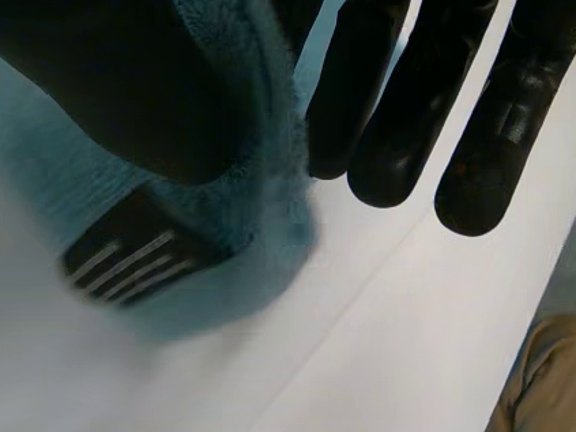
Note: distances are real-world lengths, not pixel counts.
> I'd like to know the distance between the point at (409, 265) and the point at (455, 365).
About 7.4 centimetres.
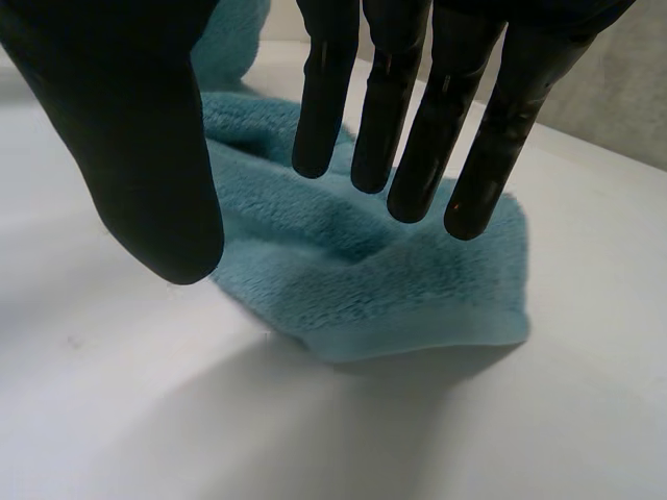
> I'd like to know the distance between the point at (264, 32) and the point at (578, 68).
About 57.3 centimetres.
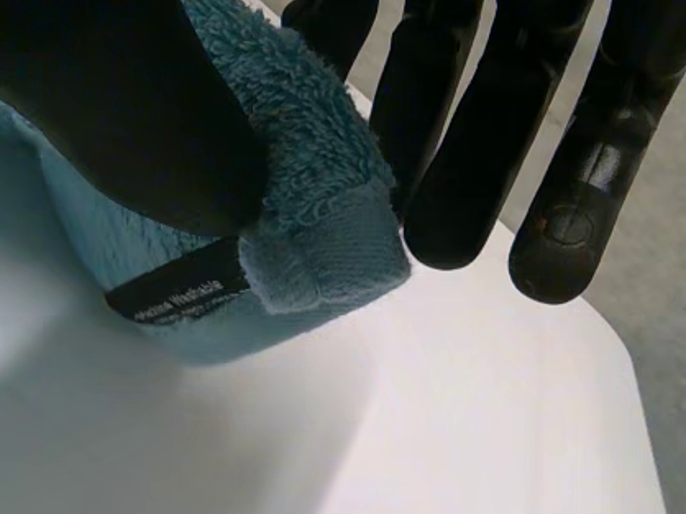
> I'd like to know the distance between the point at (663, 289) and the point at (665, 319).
About 3.4 centimetres.
